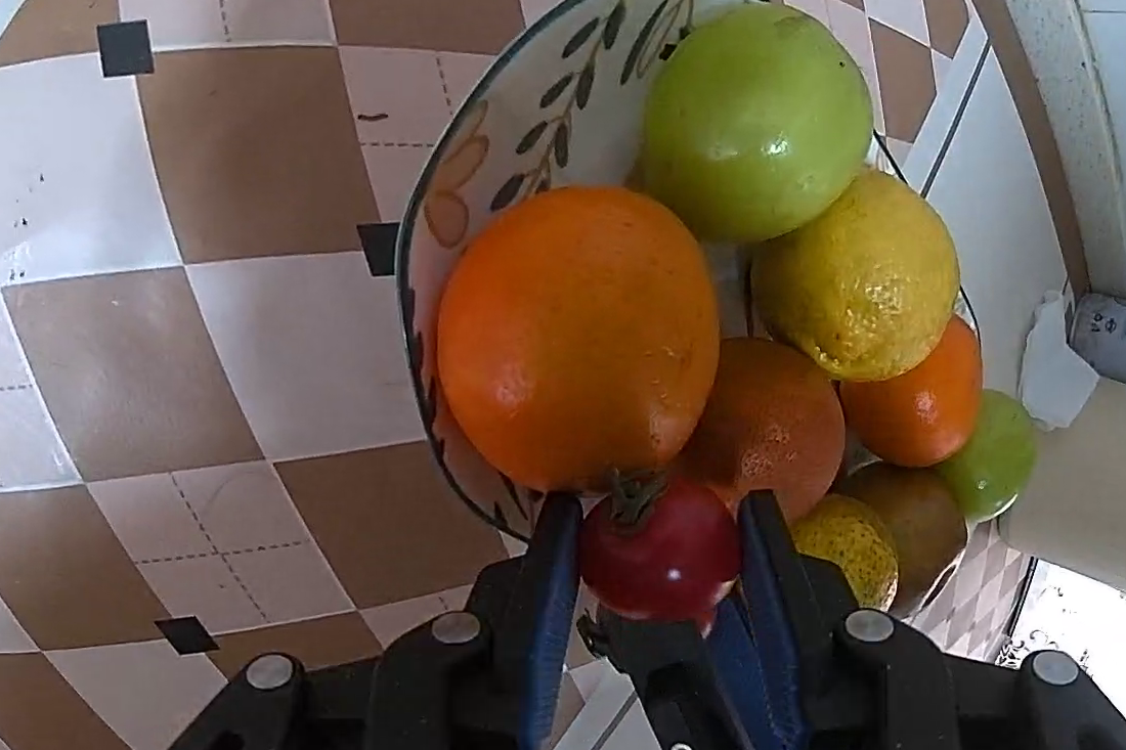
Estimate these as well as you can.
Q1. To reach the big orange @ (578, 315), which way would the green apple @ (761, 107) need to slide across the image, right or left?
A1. left

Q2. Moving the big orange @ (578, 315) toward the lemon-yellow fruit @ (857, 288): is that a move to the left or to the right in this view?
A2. right

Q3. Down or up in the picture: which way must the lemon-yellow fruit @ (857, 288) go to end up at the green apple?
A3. up

